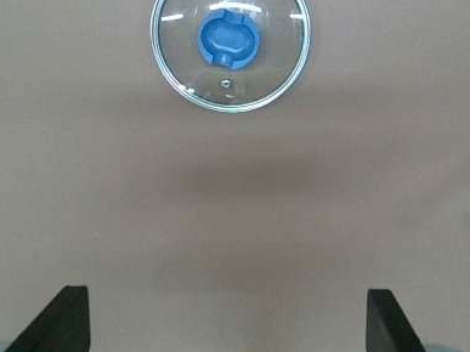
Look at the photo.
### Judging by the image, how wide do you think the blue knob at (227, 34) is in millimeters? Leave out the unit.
62

